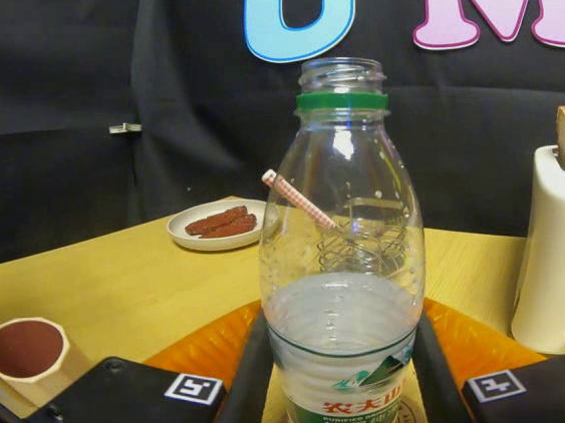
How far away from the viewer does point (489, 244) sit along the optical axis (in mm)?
372

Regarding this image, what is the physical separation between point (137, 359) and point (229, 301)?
0.128 meters

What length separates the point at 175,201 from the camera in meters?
1.061

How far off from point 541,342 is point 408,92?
47.4cm

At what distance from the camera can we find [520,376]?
60mm

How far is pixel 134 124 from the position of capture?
1014 mm

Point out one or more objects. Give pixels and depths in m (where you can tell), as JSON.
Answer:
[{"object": "glass cup", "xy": [364, 235]}, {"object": "clear uncapped bottle", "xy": [341, 274]}, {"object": "pink striped straw", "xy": [298, 198], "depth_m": 0.097}, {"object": "orange mat", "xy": [200, 345], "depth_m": 0.108}]

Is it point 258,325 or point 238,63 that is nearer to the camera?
point 258,325

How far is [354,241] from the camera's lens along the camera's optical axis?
0.305 ft

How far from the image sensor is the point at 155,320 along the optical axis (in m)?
0.324

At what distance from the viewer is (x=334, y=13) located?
1.705ft

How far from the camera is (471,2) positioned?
0.355 metres

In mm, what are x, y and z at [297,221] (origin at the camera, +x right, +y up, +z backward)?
(4, -3, -98)

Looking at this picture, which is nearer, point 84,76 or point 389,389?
point 389,389

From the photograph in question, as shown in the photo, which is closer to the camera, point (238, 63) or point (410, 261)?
point (410, 261)

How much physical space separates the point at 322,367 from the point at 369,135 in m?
0.089

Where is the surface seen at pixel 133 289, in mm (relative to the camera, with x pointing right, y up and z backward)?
(-204, -125, -406)

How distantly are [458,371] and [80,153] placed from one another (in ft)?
3.697
